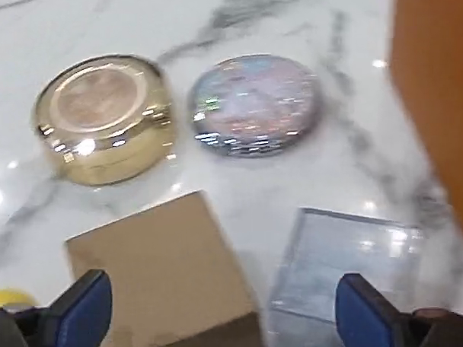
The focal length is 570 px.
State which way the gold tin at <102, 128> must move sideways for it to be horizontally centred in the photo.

right

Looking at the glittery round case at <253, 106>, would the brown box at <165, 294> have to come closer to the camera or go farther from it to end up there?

farther

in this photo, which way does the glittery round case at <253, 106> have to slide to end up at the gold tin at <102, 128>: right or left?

left

